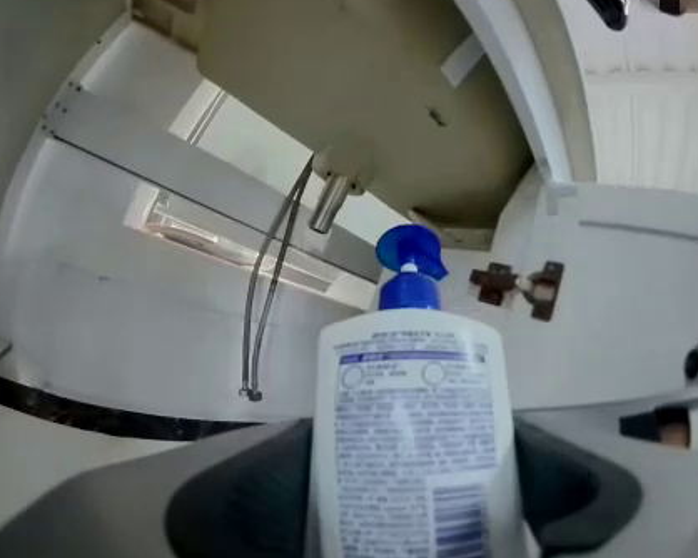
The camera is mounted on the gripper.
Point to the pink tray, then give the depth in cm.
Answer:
I don't see a pink tray.
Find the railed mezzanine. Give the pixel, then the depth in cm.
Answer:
No railed mezzanine in view, so I can't say.
Find the white bottle. Give the pixel, then the depth in cm.
Answer:
(x=408, y=485), 5.5 cm
